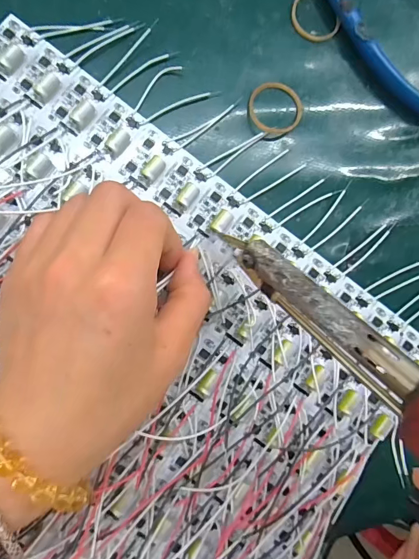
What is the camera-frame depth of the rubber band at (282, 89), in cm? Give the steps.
Edge pixels: (275, 81), (275, 138)
Real size across the line of sight ~ 3.1 cm
Apparent size = 138 - 81 = 57 px
Focal length ~ 400 px
Distance from the camera = focal length * real size / apparent size = 400 * 3.1 / 57 = 21.8 cm
